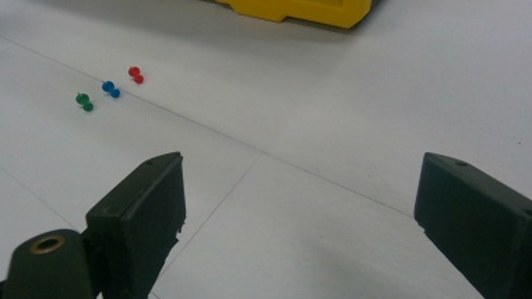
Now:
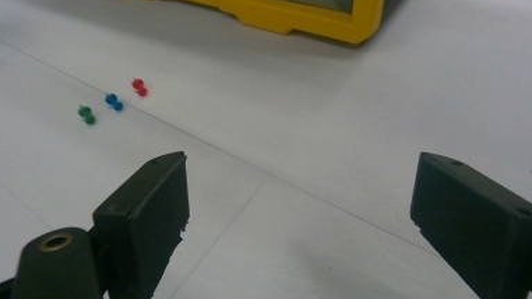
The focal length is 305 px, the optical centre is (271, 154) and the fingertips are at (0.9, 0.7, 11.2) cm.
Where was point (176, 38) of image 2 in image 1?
[172, 28]
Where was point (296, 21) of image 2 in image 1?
[289, 8]
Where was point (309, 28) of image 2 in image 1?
[301, 14]
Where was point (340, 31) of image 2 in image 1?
[331, 16]
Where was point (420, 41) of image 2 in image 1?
[412, 24]
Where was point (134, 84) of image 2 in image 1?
[131, 72]
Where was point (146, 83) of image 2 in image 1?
[142, 71]
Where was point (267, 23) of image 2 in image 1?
[260, 11]
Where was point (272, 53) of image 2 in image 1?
[266, 40]
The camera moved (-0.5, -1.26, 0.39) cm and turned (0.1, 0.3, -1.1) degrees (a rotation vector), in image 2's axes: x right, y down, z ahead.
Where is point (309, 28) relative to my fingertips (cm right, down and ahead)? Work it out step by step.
In image 1: (301, 14)
Lens distortion: small
Without the rotation = (301, 14) rotated by (-0.1, -0.3, 1.1) degrees = (302, 15)
Disparity in y = 15 - 28 = -13 px
Pixels from centre = 15 - 154 = -139 px
Depth = (focal length × move down - pixels from centre × move ahead) / disparity = (305 × (-1.26) - (-139) × 0.39) / (-13) = (-384.3 - (-54.21)) / (-13) = -330.09 / (-13) = 25.4 cm
Right of the camera = (x - centre x) × depth / focal length = (309 - 271) × 25.4 / 305 = 3.2 cm
Down from the camera = (y - centre y) × depth / focal length = (28 - 154) × 25.4 / 305 = -10.5 cm
Offset = (right, down, depth) - fingertips = (3.2, -10.5, 25.4) - (0.9, 0.7, 11.2) = (2.3, -11.2, 14.2) cm
Between the fingers? no
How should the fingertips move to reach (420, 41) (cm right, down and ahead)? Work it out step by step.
In image 1: (412, 24)
Lens distortion: small
Without the rotation = (412, 24) rotated by (-0.1, -0.3, 1.1) degrees = (412, 28)
Disparity in y = 28 - 41 = -13 px
Pixels from centre = 28 - 154 = -126 px
Depth = (focal length × move down - pixels from centre × move ahead) / disparity = (305 × (-1.26) - (-126) × 0.39) / (-13) = (-384.3 - (-49.14)) / (-13) = -335.16 / (-13) = 25.8 cm
Right of the camera ≈ 12.8 cm
Down from the camera ≈ -9.7 cm
Offset = (right, down, depth) - fingertips = (12.8, -9.7, 25.8) - (0.9, 0.7, 11.2) = (11.9, -10.4, 14.6) cm
Between the fingers? no
